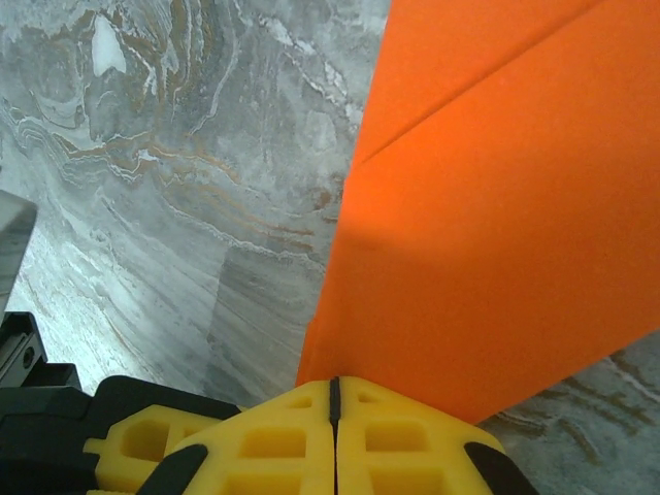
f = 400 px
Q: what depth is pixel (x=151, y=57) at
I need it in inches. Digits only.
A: 4.6
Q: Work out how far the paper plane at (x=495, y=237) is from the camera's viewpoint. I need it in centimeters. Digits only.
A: 6.8
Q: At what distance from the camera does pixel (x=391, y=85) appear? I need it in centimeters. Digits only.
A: 7.3
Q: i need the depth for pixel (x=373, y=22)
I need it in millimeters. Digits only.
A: 73
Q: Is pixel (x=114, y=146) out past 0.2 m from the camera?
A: no
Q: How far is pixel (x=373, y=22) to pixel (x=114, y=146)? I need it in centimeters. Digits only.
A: 10.7
